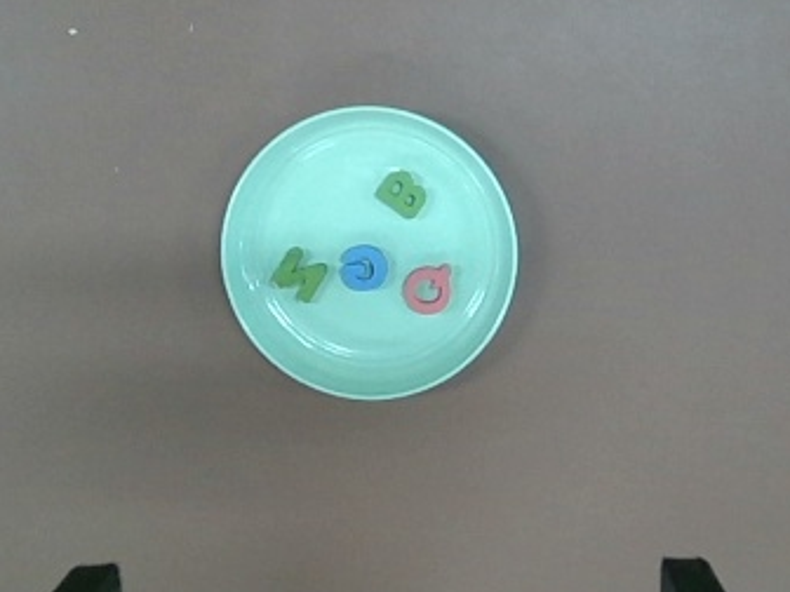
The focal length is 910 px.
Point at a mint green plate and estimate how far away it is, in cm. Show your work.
Location: (370, 252)
Edge pixels: (222, 253), (516, 253)
Size in the image = 516 - 222 = 294 px
True size ~ 19.6 cm
Depth = focal length * true size / size in the image = 910 * 19.6 / 294 = 60.7 cm
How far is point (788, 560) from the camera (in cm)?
65.0
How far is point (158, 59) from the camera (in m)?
0.62
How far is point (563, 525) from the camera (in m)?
0.65
